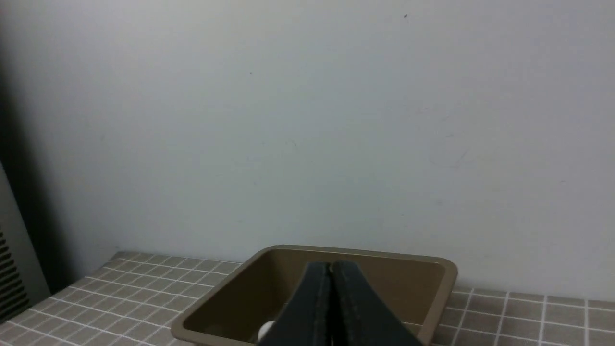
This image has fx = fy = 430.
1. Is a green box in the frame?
No
2. How far is the box near (447, 274) from me, looking through this camera? No need to be exact. Say it as you would aloud. Not visible? Then just say "null".
Five hundred fifty-one millimetres
